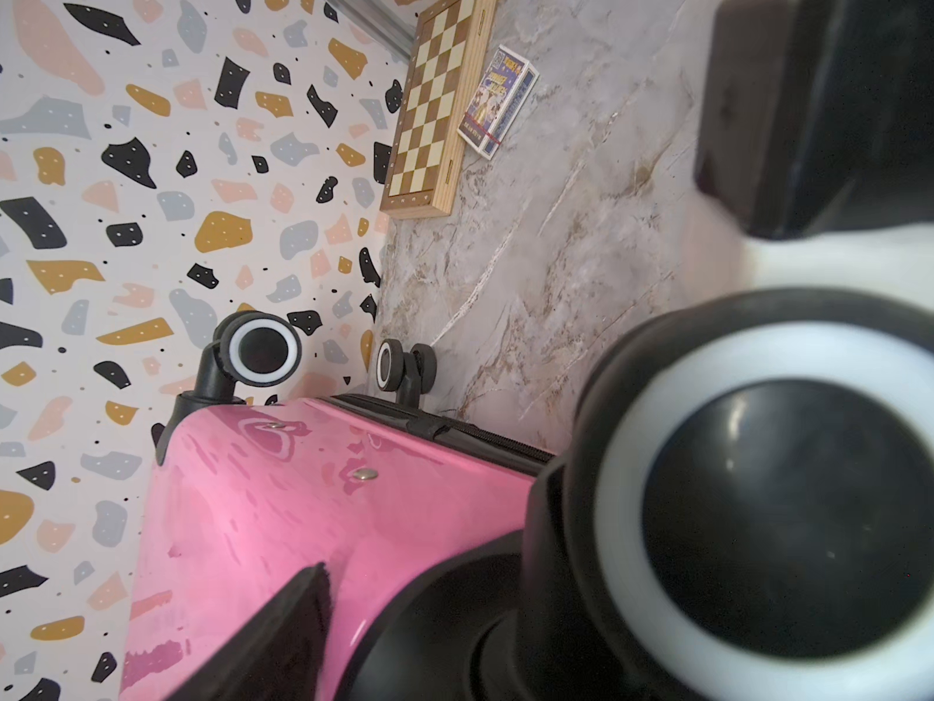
My fingers vs the wheel seen at (x=260, y=344): how far apart, left to right?
(A) left: 17.4 cm
(B) right: 17.4 cm
(A) left: 17.4 cm
How far should I advance the hand so its fingertips are level with the wheel seen at (x=260, y=344)?
(A) 34.8 cm
(B) 19.5 cm
(C) 61.8 cm
(D) 110.0 cm
(B) 19.5 cm
